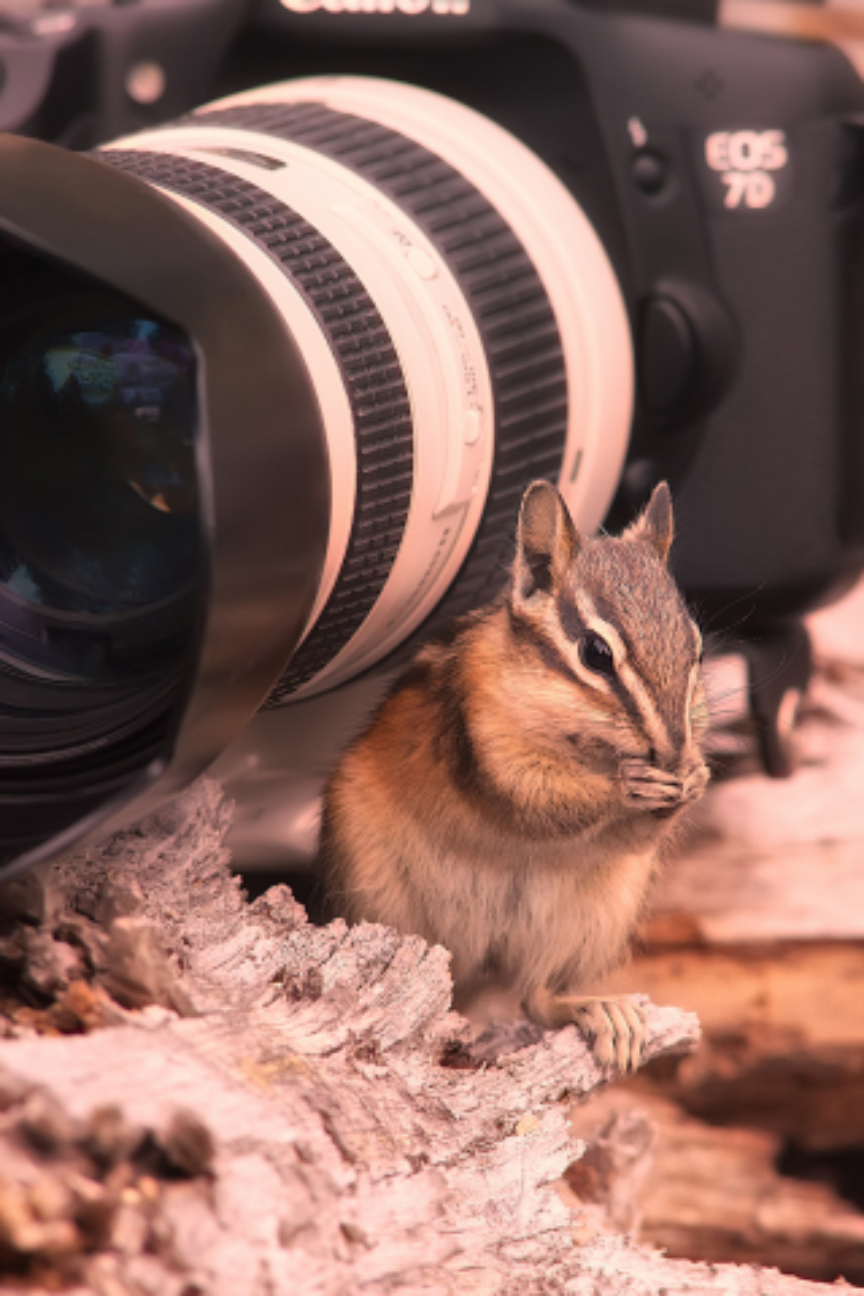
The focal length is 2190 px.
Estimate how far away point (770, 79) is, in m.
0.355
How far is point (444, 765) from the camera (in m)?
0.312
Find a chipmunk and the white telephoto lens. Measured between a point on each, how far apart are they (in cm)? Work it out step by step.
Chipmunk: at (533, 773), depth ≈ 30.2 cm
White telephoto lens: at (414, 336), depth ≈ 30.9 cm
Difference across the image ≈ 6.3 cm
Depth difference = 30.9 - 30.2 = 0.7 cm
Distance = √(difference across the image² + depth difference²) = √(6.3² + 0.7²) = 6.3 cm
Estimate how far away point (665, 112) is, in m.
0.356
